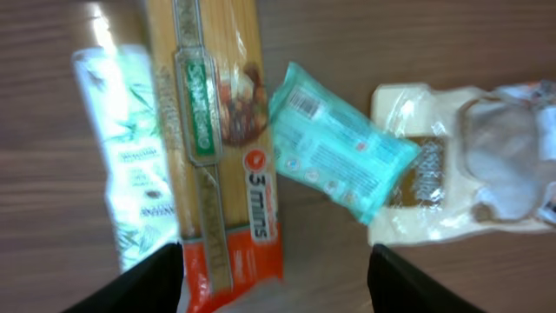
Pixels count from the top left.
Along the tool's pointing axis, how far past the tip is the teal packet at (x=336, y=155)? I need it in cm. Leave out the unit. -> 14.1
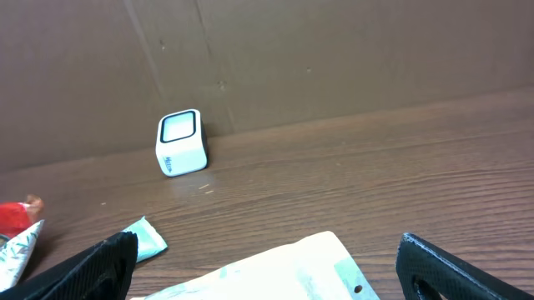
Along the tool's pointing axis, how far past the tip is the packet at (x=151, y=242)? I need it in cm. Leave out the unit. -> 19.5
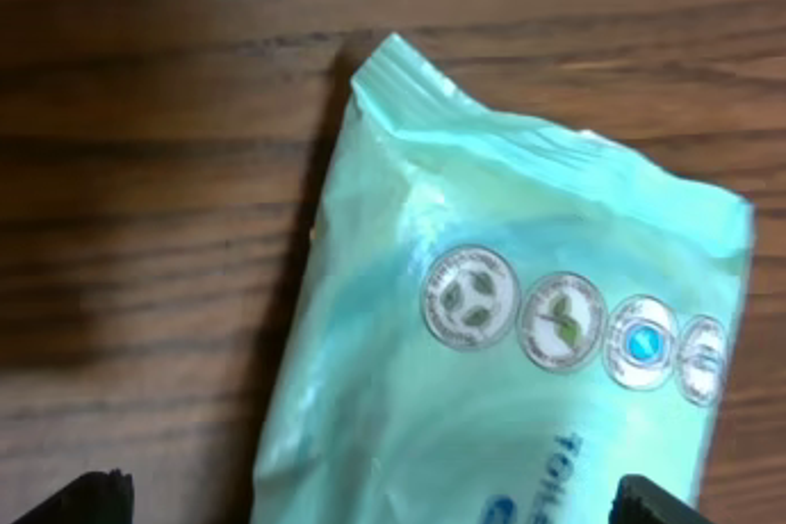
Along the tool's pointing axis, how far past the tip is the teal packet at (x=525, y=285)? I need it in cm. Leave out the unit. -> 2.7
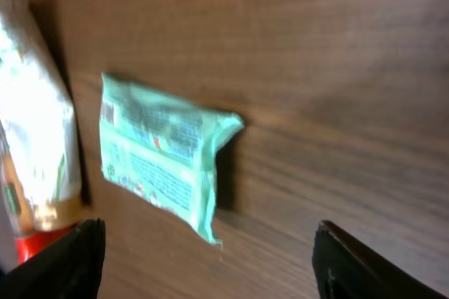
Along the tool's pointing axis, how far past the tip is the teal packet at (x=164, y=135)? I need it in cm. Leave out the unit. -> 9.8
